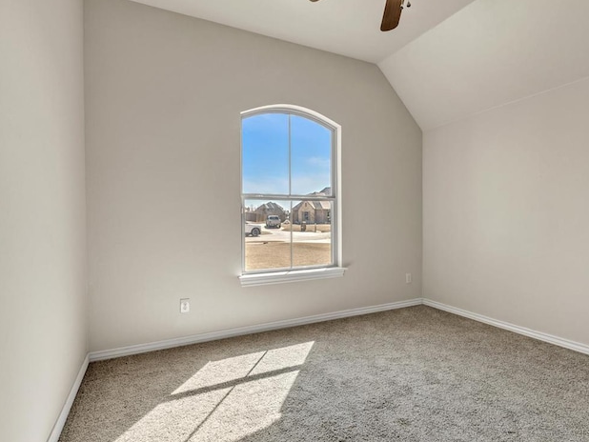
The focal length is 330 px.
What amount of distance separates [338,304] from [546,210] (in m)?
2.18

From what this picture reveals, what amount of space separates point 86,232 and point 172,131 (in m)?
1.07

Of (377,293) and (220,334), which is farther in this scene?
(377,293)

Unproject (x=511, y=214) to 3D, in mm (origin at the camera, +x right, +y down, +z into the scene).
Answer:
(2151, -62, 3267)

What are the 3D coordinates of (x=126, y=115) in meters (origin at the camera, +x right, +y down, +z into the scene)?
(-1.38, -0.86, 2.73)

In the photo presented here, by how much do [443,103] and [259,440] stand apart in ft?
12.1

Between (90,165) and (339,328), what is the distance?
2684 millimetres

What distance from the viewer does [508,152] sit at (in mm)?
3289

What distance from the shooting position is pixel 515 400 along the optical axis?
80.1 inches

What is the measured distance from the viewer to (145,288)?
2.81 meters

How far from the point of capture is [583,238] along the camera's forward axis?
8.95 ft

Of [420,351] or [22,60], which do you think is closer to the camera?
[22,60]

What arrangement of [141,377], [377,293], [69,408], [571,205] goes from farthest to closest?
1. [377,293]
2. [571,205]
3. [141,377]
4. [69,408]

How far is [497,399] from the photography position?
2046 mm

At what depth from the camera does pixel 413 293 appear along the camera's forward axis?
422cm

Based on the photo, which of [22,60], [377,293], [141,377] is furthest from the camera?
[377,293]

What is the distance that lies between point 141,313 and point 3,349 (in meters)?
1.74

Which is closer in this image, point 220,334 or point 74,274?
point 74,274

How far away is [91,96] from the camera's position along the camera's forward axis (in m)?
2.63

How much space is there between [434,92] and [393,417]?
3.29 m

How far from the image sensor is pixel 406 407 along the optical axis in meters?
1.98

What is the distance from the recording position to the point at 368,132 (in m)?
3.85

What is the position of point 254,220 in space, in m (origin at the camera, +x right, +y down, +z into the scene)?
(-0.40, -0.01, 3.35)
